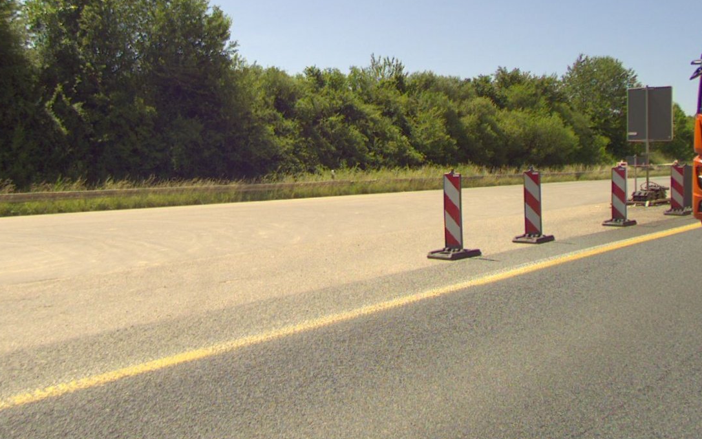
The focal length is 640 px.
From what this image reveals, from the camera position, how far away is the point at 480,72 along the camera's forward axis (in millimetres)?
65625

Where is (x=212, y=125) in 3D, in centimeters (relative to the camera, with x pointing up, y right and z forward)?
(494, -762, 3460)

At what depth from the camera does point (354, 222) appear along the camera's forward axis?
1570 cm

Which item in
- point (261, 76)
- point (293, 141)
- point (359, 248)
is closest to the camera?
point (359, 248)

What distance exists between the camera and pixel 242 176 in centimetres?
3569

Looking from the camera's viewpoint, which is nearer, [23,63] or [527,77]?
[23,63]

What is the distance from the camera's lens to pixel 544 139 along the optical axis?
61827 mm

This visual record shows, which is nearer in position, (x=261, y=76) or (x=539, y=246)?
(x=539, y=246)

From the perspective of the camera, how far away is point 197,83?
112ft

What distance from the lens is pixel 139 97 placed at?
3071cm

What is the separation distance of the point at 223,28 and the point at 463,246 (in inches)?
1196

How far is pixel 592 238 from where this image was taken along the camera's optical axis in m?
11.9

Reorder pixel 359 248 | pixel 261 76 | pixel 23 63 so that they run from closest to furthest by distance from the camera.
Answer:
pixel 359 248 < pixel 23 63 < pixel 261 76

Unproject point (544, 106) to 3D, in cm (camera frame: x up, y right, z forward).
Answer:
(1052, 1816, 6447)

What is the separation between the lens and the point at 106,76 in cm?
3202

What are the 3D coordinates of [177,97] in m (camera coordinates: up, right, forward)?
(6.70, -9.94, 35.43)

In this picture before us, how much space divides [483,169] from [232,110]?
26.3 meters

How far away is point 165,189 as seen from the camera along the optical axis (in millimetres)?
26601

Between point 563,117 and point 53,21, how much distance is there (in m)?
47.9

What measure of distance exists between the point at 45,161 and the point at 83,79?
4965 millimetres

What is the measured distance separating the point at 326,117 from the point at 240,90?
35.6 feet

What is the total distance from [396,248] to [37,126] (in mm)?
23572

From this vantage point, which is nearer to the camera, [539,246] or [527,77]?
[539,246]
